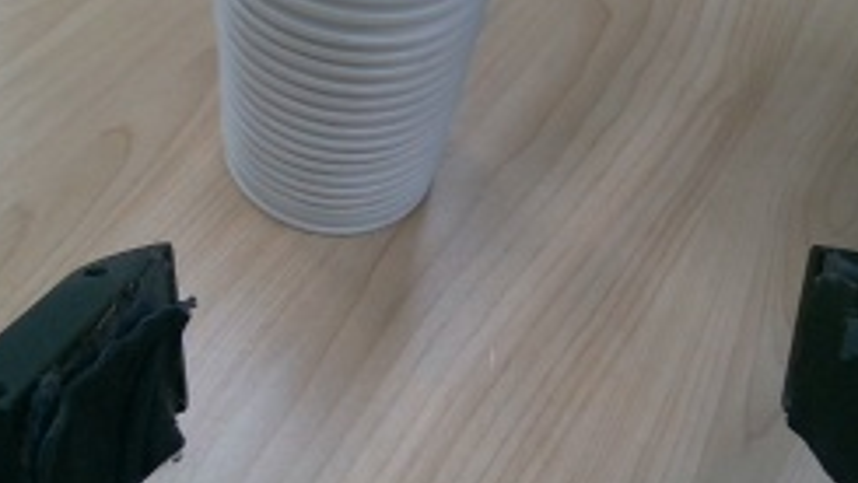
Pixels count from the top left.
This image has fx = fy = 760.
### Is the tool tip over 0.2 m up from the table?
no

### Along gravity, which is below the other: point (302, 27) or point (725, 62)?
point (725, 62)

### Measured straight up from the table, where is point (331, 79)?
about 0.067 m

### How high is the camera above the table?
about 0.207 m

